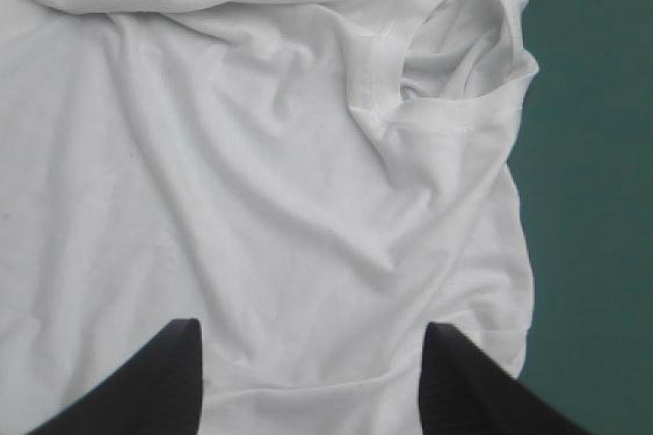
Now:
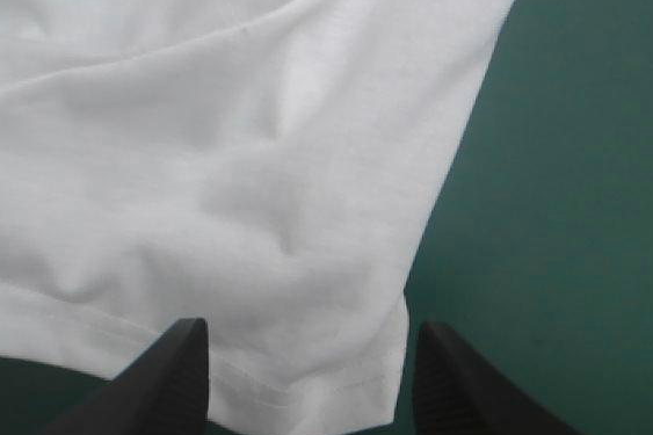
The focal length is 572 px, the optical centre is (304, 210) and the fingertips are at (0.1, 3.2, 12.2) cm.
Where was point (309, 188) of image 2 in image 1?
out of view
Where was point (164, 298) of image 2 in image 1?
out of view
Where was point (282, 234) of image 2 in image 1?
out of view
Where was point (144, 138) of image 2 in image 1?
[293, 433]
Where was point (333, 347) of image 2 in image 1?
out of view
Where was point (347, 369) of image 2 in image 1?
out of view
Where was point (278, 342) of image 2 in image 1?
out of view
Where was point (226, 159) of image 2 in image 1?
out of view
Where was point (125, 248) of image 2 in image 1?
out of view
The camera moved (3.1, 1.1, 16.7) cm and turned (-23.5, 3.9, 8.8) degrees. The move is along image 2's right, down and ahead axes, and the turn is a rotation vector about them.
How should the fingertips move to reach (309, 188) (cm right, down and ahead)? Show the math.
In image 1: out of view, so can't triangulate
Depth by eye ≈ 18.3 cm
Right of the camera = (x − centre x) × depth ÷ focal length = (309 − 304) × 18.3 ÷ 572 = 0.2 cm
Down from the camera = (y − centre y) × depth ÷ focal length = (188 − 210) × 18.3 ÷ 572 = -0.7 cm
Offset = (right, down, depth) − fingertips = (0.2, -0.7, 18.3) − (0.1, 3.2, 12.2) = (0.1, -3.9, 6.1) cm
Is that point where the fingertips would close? no
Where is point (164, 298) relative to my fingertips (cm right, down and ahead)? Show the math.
In image 1: out of view, so can't triangulate
Depth by eye ≈ 18.3 cm
Right of the camera = (x − centre x) × depth ÷ focal length = (164 − 304) × 18.3 ÷ 572 = -4.5 cm
Down from the camera = (y − centre y) × depth ÷ focal length = (298 − 210) × 18.3 ÷ 572 = 2.8 cm
Offset = (right, down, depth) − fingertips = (-4.5, 2.8, 18.3) − (0.1, 3.2, 12.2) = (-4.6, -0.4, 6.1) cm
Is that point where the fingertips would close? no
